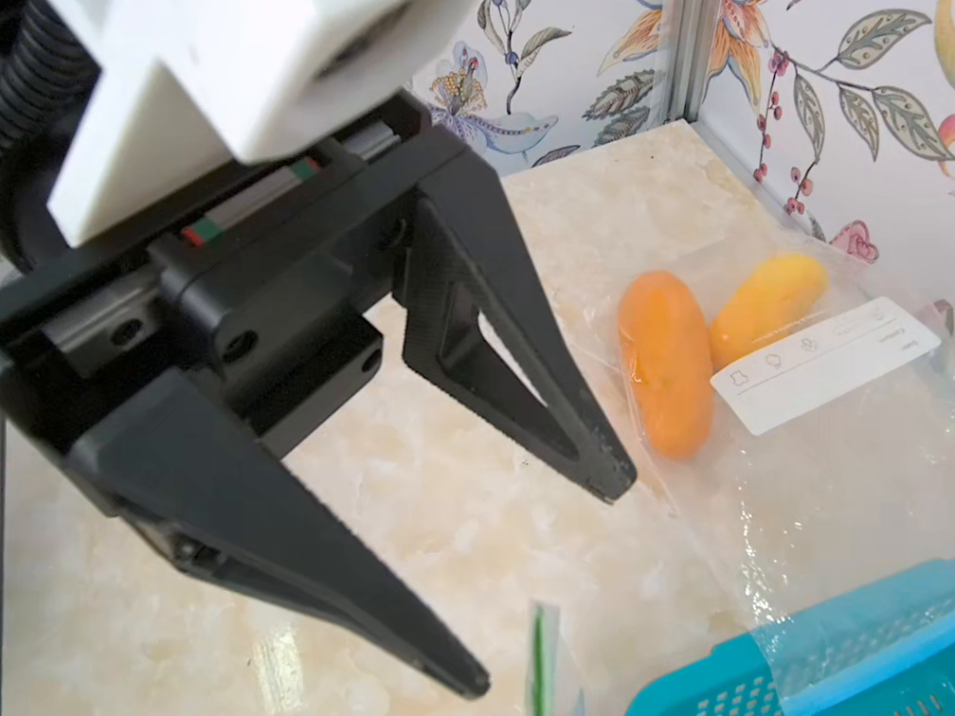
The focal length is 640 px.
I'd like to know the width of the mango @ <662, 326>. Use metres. The real width of the mango @ <662, 326> is roughly 0.061 meters.
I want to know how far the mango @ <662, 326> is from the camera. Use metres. The mango @ <662, 326> is at a depth of 0.472 meters.
